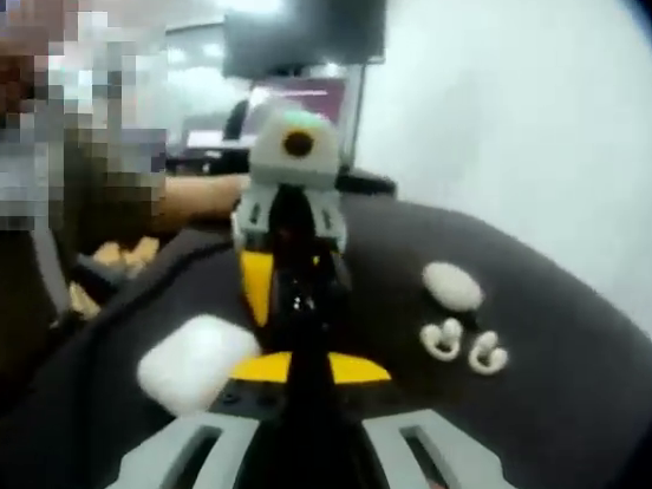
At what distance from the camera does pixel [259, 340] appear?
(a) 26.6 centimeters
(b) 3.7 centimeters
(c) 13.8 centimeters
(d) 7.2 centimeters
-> (c) 13.8 centimeters
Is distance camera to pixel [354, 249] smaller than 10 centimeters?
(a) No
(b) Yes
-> (a) No
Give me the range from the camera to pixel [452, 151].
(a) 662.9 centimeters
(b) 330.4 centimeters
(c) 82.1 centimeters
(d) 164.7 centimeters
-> (c) 82.1 centimeters
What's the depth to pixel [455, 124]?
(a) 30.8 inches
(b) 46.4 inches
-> (a) 30.8 inches
